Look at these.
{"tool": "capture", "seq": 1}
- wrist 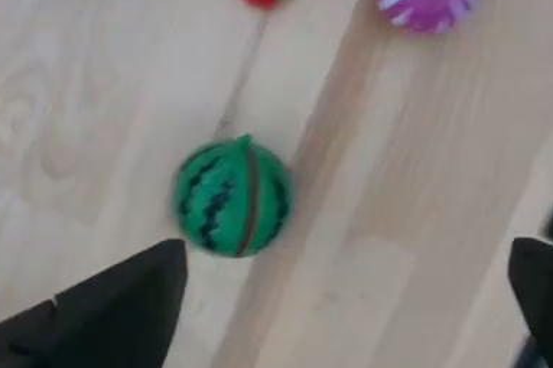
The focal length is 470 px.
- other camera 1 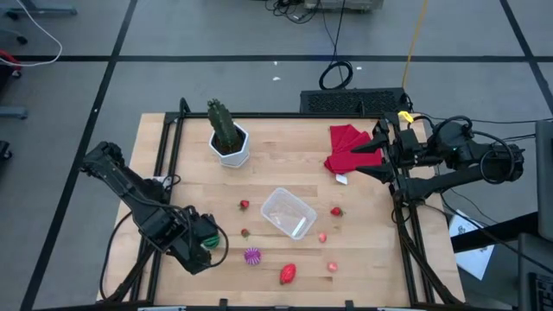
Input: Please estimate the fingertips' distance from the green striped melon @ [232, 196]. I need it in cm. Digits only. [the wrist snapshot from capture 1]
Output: 12.3
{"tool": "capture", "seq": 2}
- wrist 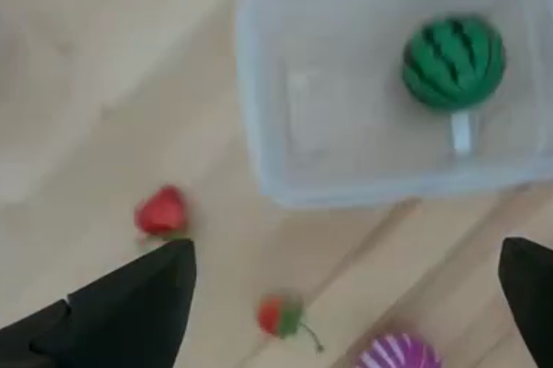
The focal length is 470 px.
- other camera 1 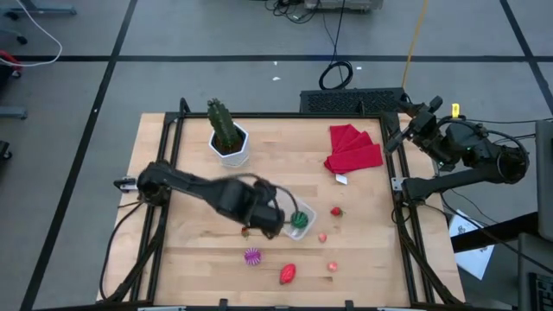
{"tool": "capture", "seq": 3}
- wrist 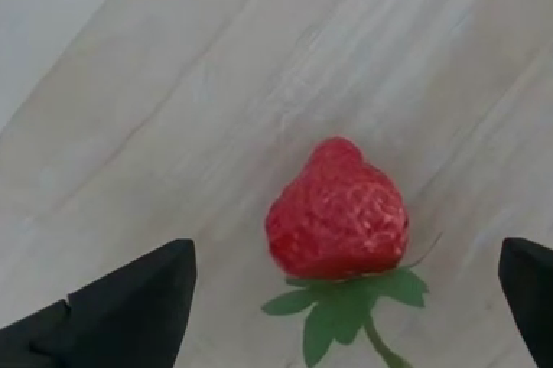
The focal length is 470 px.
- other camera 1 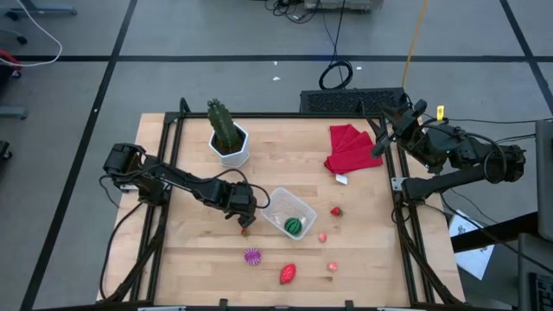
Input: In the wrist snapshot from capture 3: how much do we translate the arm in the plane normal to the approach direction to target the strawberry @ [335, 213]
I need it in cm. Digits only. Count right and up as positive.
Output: -0.5, +1.6
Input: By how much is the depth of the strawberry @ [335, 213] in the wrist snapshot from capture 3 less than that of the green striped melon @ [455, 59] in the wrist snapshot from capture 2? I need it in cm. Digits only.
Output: 17.2
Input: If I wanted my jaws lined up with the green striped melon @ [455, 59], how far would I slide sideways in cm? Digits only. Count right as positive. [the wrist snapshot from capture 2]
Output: +7.3
